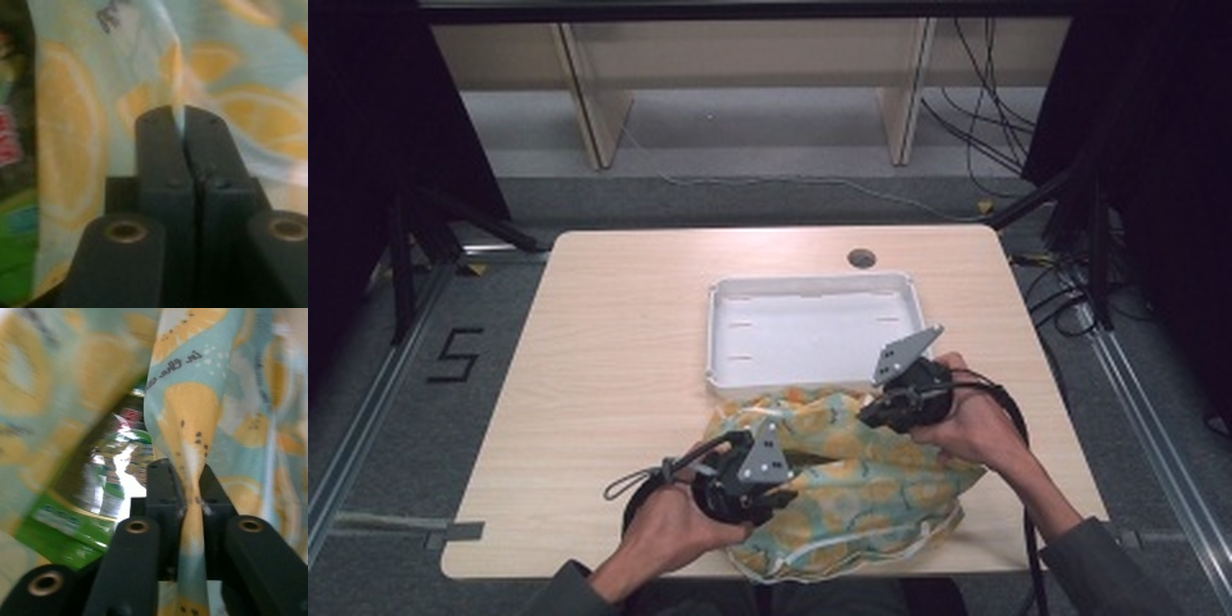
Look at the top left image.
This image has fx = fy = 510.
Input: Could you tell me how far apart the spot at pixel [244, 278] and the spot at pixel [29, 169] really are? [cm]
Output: 10.6 cm
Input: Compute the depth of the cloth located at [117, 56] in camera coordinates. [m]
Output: 0.120 m
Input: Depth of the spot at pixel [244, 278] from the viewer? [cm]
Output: 7.3 cm
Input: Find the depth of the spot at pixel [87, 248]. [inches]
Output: 2.7 in
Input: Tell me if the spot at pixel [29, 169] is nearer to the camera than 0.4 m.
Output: Yes
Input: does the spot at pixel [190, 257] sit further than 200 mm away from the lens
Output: No
